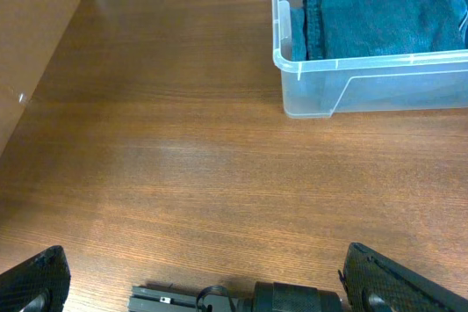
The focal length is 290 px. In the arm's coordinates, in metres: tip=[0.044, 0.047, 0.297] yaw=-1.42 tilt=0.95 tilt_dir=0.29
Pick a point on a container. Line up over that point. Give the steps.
Container: at (425, 80)
Spot straight below the gripper: (253, 295)
Gap right in the picture ≈ 0.234 m
Gap up in the picture ≈ 0.240 m
Picture right, in the arm's axes = (cos(yaw), sin(yaw)) = (cos(-1.42), sin(-1.42)) = (0.150, -0.989)
Picture up, in the arm's axes = (-sin(yaw), cos(yaw)) = (0.989, 0.150)
Move = gap right × picture right + gap up × picture up = 0.234 × (0.150, -0.989) + 0.240 × (0.989, 0.150) = (0.272, -0.195) m
Target = tip + move = (0.044, 0.047) + (0.272, -0.195) = (0.316, -0.148) m
Distance to move = √(0.272² + (-0.195)²) = 0.335 m
Lined up before the move (within 0.02 m)? 0.335 ≥ 0.02, so no
